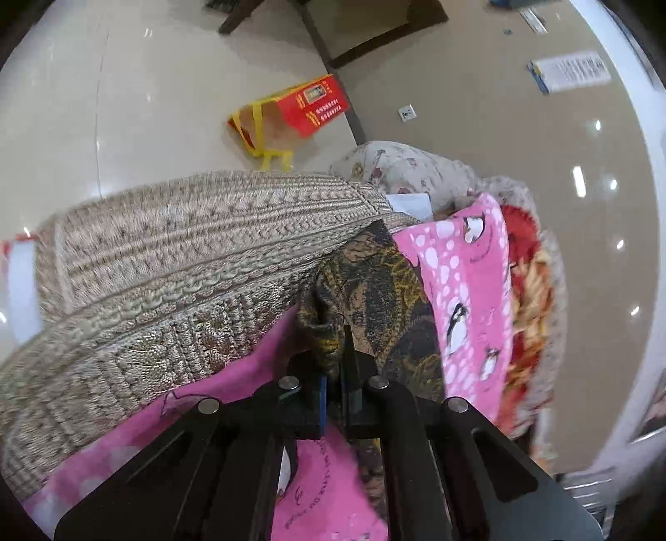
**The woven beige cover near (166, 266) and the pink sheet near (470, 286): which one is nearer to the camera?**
woven beige cover

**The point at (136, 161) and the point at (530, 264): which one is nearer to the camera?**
point at (136, 161)

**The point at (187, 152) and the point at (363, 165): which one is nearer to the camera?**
point at (363, 165)

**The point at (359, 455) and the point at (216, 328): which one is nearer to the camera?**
point at (216, 328)

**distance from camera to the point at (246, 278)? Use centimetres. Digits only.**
10.0

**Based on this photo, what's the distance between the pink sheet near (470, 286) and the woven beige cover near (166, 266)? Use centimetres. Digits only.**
26.9

